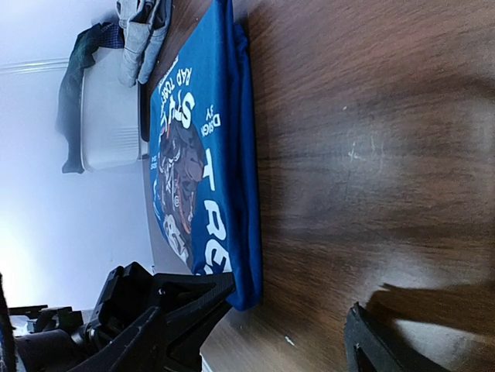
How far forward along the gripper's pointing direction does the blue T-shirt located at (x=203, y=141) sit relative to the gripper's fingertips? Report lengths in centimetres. 10.7 centimetres forward.
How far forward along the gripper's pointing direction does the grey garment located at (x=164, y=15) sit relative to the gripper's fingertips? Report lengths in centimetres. 36.7 centimetres forward.
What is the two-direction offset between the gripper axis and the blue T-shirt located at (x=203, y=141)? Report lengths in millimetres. Move 34 millimetres to the left and 44 millimetres up.
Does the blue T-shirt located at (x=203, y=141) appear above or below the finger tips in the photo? The blue T-shirt located at (x=203, y=141) appears above the finger tips in the photo.
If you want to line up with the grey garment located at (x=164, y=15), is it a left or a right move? I'd say left.
